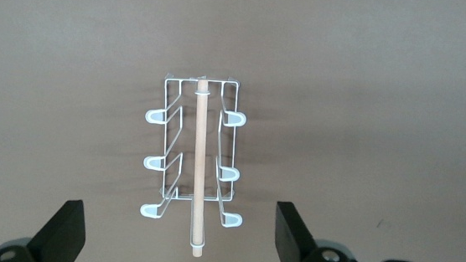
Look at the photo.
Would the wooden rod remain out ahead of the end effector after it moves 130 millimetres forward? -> yep
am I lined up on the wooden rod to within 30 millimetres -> nope
